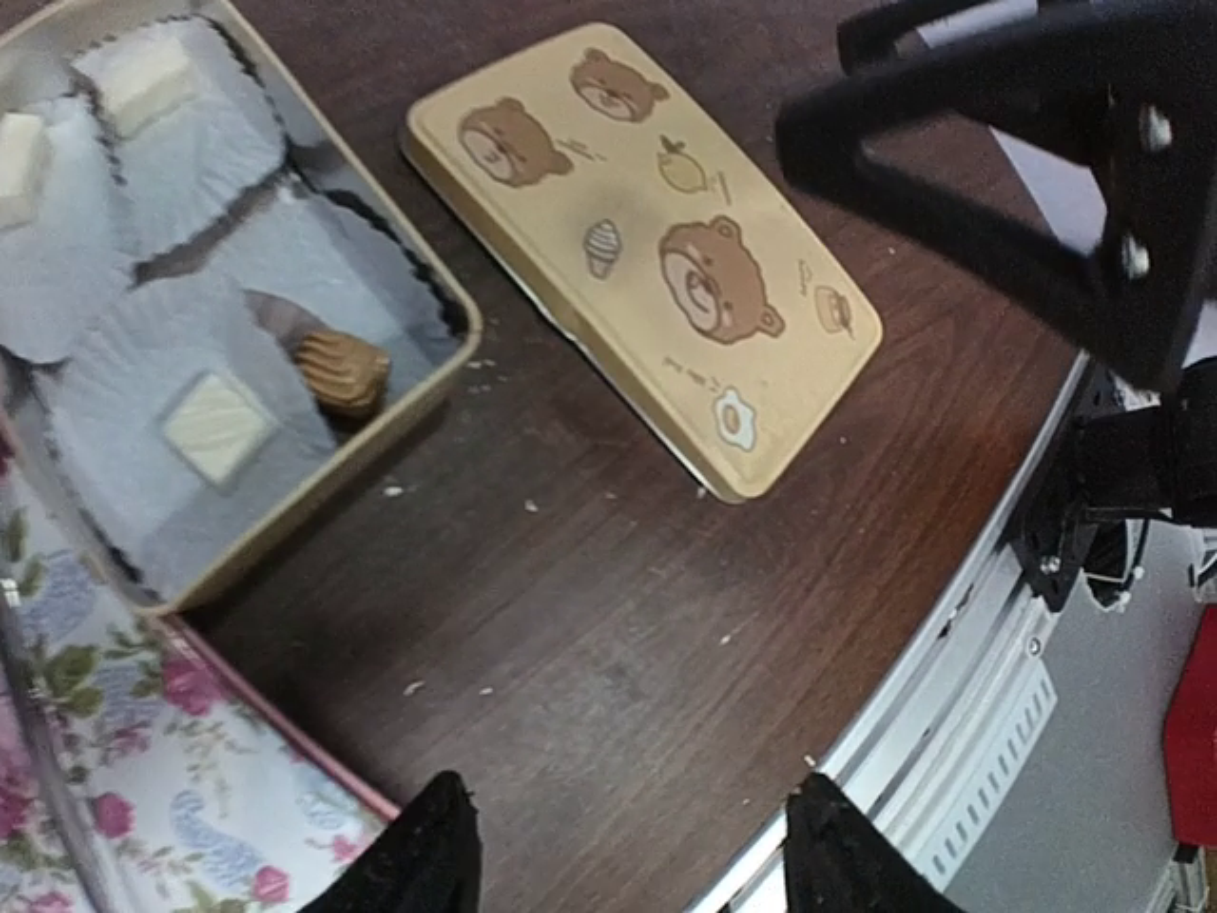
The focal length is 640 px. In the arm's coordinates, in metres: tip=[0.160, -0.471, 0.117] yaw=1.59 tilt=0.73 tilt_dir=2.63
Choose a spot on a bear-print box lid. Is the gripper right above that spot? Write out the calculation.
Bear-print box lid: at (649, 238)
Where the gripper would land: (487, 701)
Gap right in the picture ≈ 0.048 m
Gap up in the picture ≈ 0.162 m
Picture right, in the arm's axes = (cos(yaw), sin(yaw)) = (cos(1.59), sin(1.59)) = (-0.019, 1.000)
Picture up, in the arm's axes = (-sin(yaw), cos(yaw)) = (-1.000, -0.019)
Move = gap right · picture right + gap up · picture up = 0.048 · (-0.019, 1.000) + 0.162 · (-1.000, -0.019) = (-0.163, 0.045) m
Goal = tip + move = (0.160, -0.471) + (-0.163, 0.045) = (-0.003, -0.426) m
Length of the move = √((-0.163)² + 0.045²) = 0.169 m
Lined up (within 0.02 m)? 0.169 ≥ 0.02, so no
